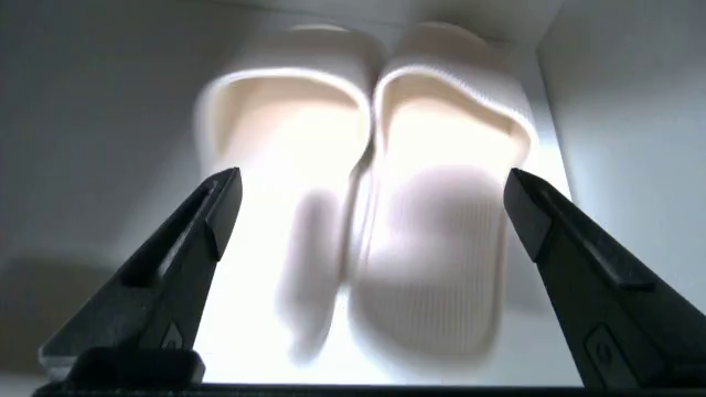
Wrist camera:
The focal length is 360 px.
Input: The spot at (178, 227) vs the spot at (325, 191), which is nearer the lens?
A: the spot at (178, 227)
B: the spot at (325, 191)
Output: A
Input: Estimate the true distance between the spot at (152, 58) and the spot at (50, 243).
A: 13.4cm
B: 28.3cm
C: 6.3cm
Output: A
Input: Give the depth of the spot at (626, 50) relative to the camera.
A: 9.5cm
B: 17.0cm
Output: B
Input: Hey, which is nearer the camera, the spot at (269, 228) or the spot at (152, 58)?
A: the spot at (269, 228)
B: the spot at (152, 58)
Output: A
